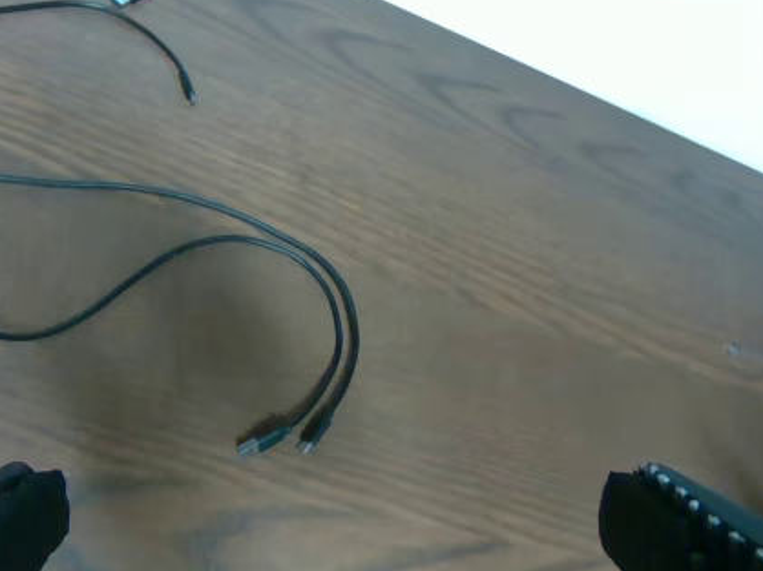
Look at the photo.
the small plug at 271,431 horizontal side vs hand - left
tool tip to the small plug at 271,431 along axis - 22.8 cm
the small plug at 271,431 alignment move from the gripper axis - left by 4.3 cm, then down by 17.5 cm
